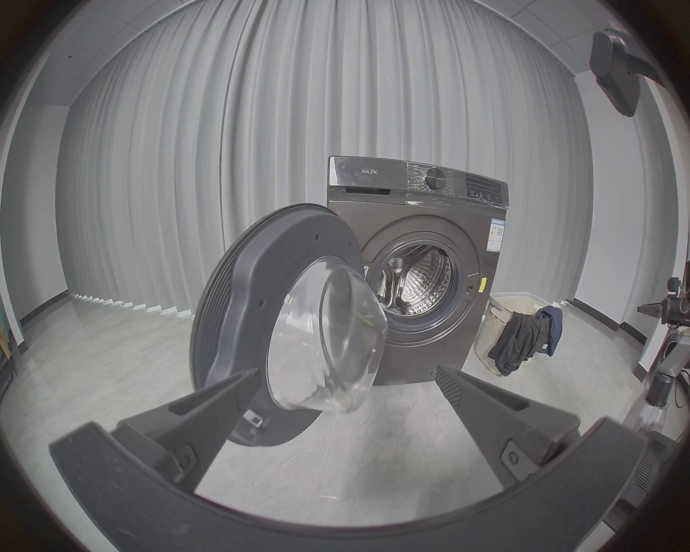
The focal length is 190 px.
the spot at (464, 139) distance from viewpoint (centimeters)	84.6
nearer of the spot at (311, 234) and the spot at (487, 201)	spot at (311, 234)
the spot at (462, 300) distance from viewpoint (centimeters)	59.7
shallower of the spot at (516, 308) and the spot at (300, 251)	spot at (300, 251)
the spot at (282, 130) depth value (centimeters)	83.2
